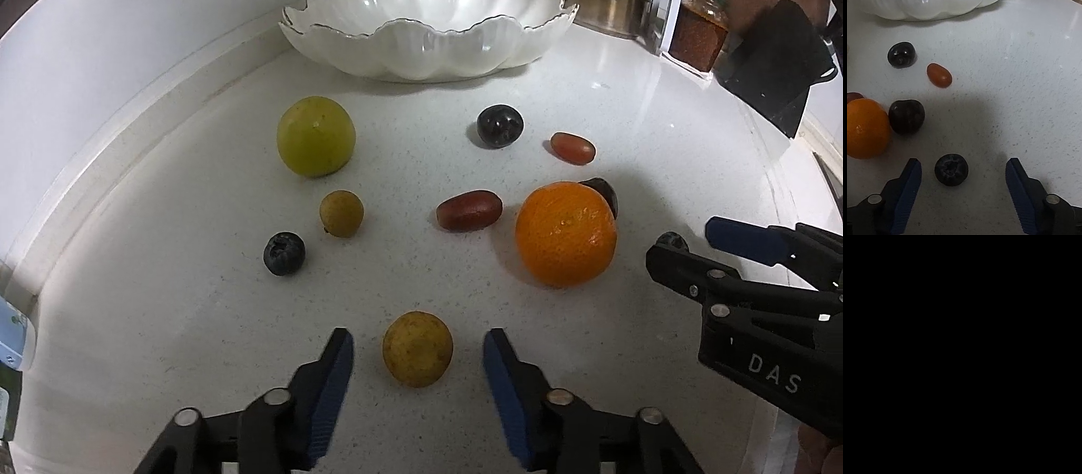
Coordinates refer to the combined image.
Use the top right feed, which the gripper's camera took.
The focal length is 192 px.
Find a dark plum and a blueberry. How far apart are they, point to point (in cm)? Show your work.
Dark plum: at (907, 116), depth ≈ 13.4 cm
Blueberry: at (951, 169), depth ≈ 11.9 cm
Difference in the image plane ≈ 4.7 cm
Depth difference = 13.4 − 11.9 = 1.5 cm
Total distance = √(difference in the image plane² + depth difference²) = √(4.7² + 1.5²) = 4.9 cm
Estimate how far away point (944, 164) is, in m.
0.121
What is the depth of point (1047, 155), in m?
0.136
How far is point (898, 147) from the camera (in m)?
0.141
